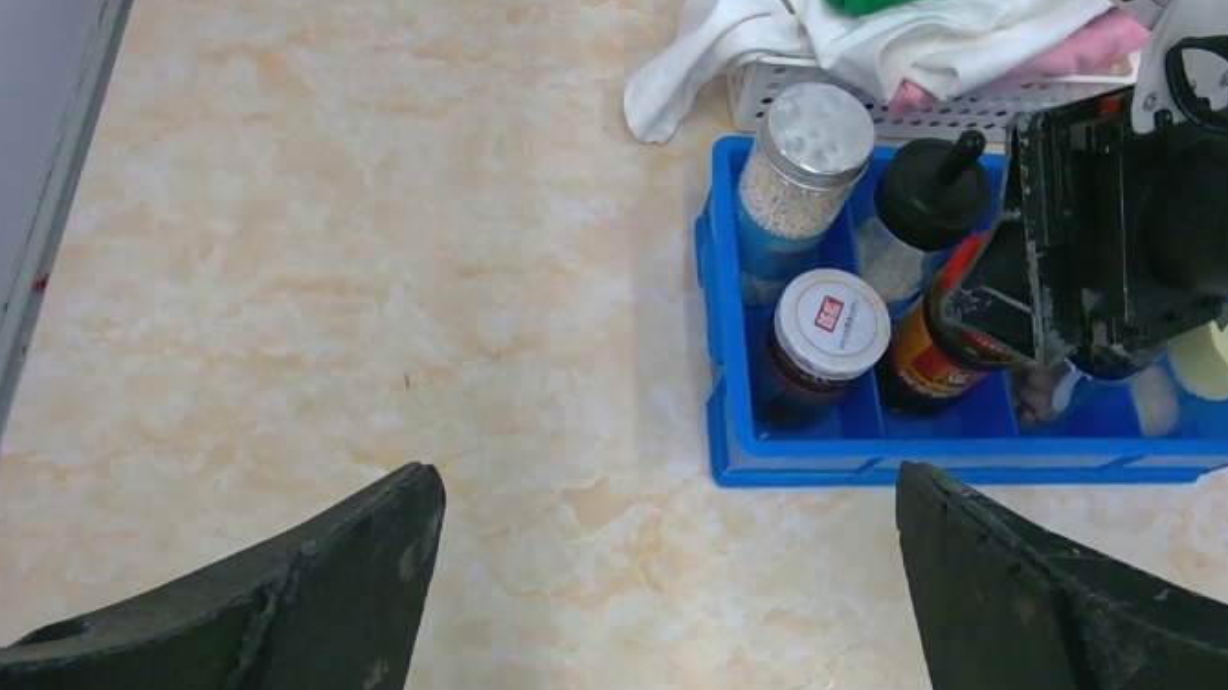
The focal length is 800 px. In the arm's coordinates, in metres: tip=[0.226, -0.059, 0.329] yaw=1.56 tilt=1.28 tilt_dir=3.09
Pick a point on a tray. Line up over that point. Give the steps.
Tray: at (850, 450)
Spot straight below the gripper: (576, 636)
Gap right in the image ≈ 0.133 m
Gap up in the image ≈ 0.088 m
Image right, in the arm's axes = (cos(yaw), sin(yaw)) = (cos(1.56), sin(1.56)) = (0.011, 1.000)
Image up, in the arm's axes = (-sin(yaw), cos(yaw)) = (-1.000, 0.011)
Move = gap right * image right + gap up * image up = 0.133 * (0.011, 1.000) + 0.088 * (-1.000, 0.011) = (-0.087, 0.134) m
Target = tip + move = (0.226, -0.059) + (-0.087, 0.134) = (0.139, 0.075) m
Length of the move = sqrt((-0.087)^2 + 0.134^2) = 0.160 m
Already lined up (within 0.02 m)? 0.160 >= 0.02, so no
